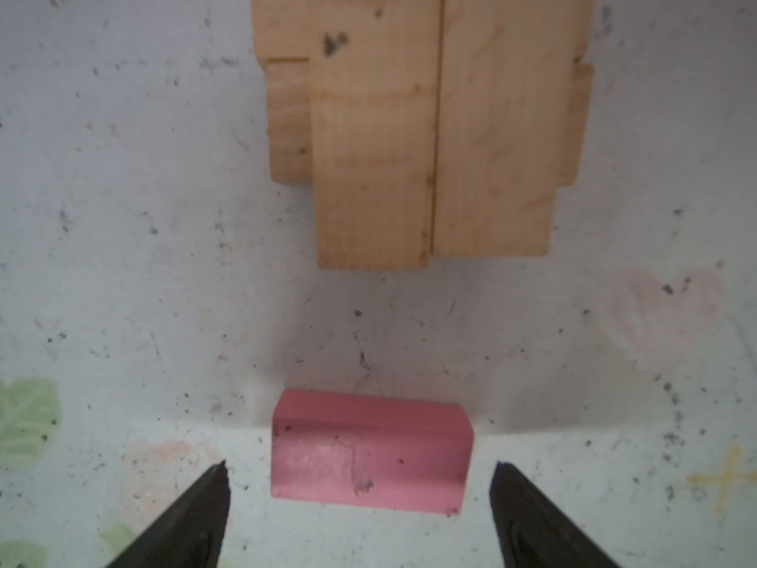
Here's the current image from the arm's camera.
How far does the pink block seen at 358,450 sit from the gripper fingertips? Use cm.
0.8 cm.

